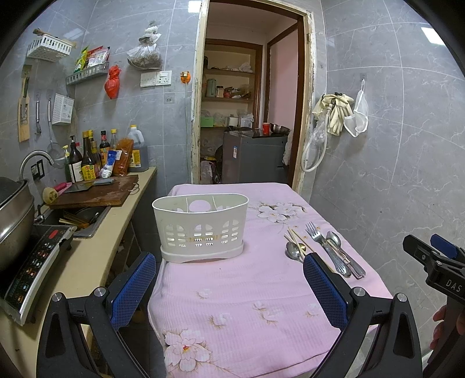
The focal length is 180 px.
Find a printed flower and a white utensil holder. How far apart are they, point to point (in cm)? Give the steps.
Printed flower: at (273, 215), depth ≈ 55.3 cm
White utensil holder: at (191, 234), depth ≈ 32.9 cm
Offset in the image plane ≈ 21.1 cm
Depth offset = 55.3 - 32.9 = 22.4 cm
Distance = sqrt(offset in the image plane^2 + depth offset^2) = sqrt(21.1^2 + 22.4^2) = 30.8 cm
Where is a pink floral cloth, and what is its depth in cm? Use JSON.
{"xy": [247, 315], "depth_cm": 24.4}
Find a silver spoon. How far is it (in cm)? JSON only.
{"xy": [359, 273], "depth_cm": 31.2}
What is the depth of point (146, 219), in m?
1.063
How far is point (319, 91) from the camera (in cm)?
91.1
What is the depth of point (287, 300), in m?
0.274
